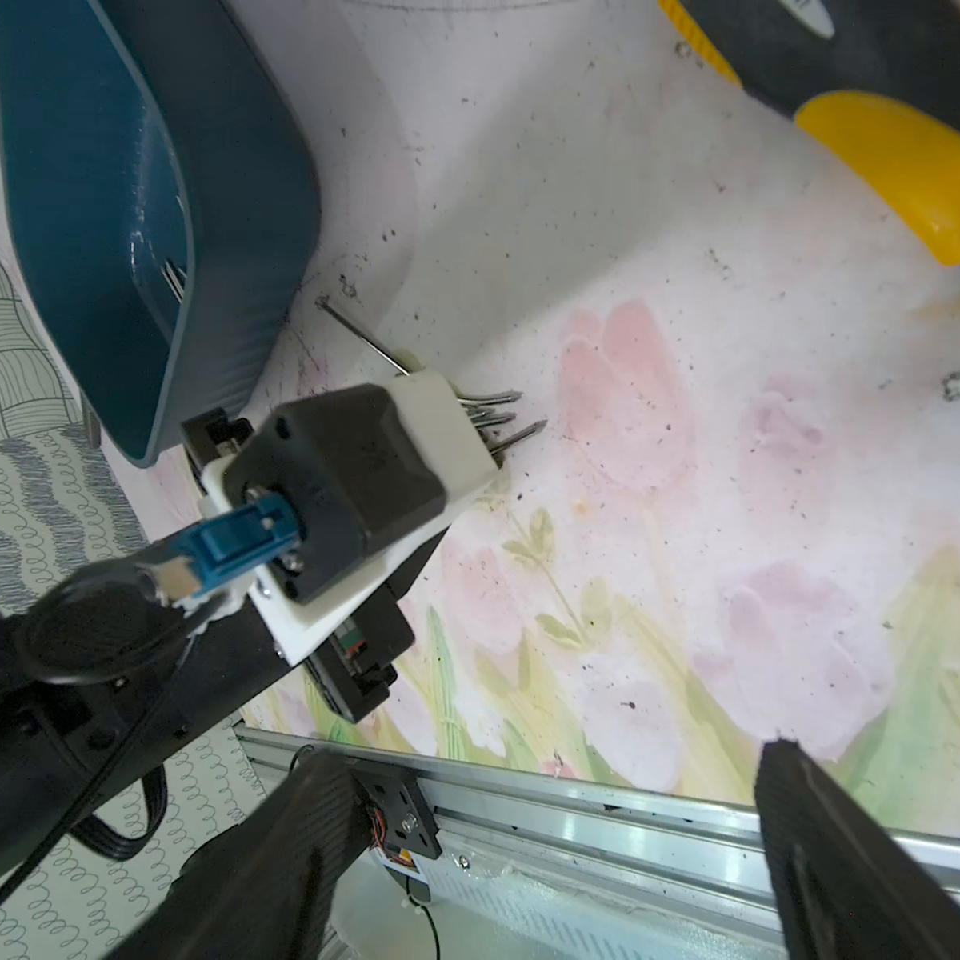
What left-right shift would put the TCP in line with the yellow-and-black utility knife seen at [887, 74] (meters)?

right: 0.069 m

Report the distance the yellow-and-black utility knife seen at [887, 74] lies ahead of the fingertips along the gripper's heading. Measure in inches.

about 2.8 in

